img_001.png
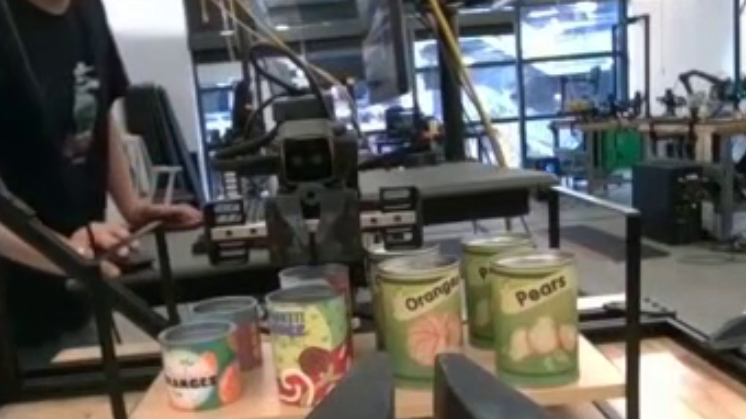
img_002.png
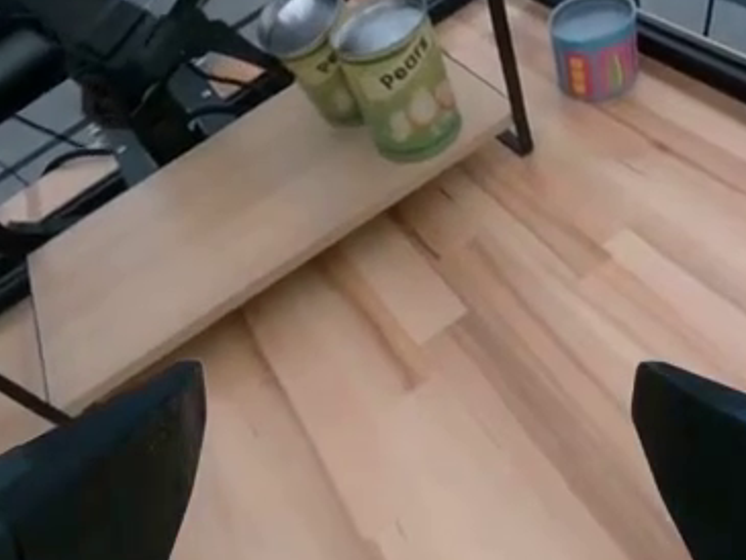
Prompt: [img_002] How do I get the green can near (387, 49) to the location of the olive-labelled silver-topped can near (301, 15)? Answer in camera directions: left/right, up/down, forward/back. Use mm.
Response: Left by 60 mm, up by 44 mm and forward by 55 mm

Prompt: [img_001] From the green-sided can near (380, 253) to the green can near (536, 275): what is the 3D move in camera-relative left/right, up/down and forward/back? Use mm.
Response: Right by 117 mm, down by 17 mm and back by 58 mm

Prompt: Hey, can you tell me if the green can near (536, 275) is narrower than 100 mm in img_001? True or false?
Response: True

